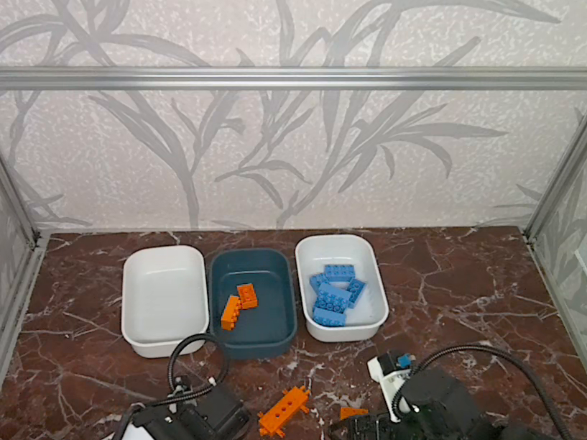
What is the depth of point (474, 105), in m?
1.035
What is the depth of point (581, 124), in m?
1.050
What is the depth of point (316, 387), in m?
0.985
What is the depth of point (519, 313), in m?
1.091
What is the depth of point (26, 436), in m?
0.919
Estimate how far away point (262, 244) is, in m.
1.211
